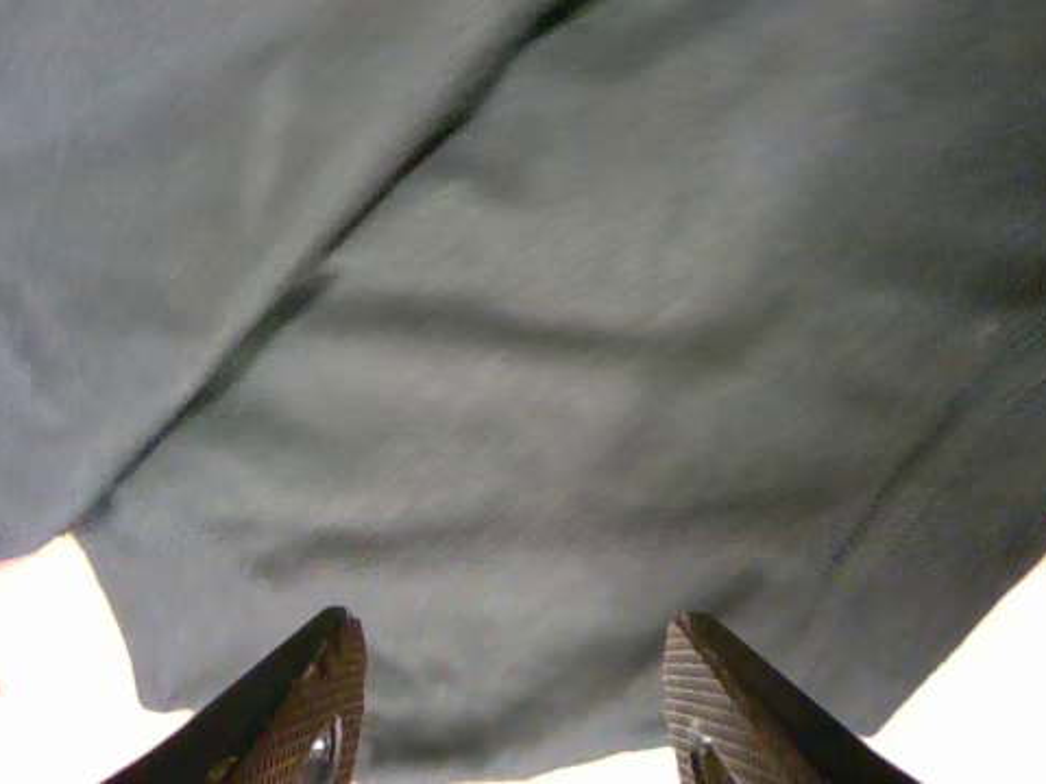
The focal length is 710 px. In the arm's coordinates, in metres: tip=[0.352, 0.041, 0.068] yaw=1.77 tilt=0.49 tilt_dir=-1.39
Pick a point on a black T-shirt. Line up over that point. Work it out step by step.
Black T-shirt: at (515, 323)
Where the gripper would land: (678, 420)
Gap right in the image ≈ -0.042 m
Gap up in the image ≈ 0.016 m
Image right, in the arm's axes = (cos(yaw), sin(yaw)) = (cos(1.77), sin(1.77)) = (-0.198, 0.980)
Image up, in the arm's axes = (-sin(yaw), cos(yaw)) = (-0.980, -0.198)
Move = gap right × image right + gap up × image up = -0.042 × (-0.198, 0.980) + 0.016 × (-0.980, -0.198) = (-0.007, -0.044) m
New position = tip + move = (0.352, 0.041) + (-0.007, -0.044) = (0.345, -0.003) m
Distance to move = √((-0.007)² + (-0.044)²) = 0.045 m
Lined up before moving (within 0.02 m)? 0.045 ≥ 0.02, so no
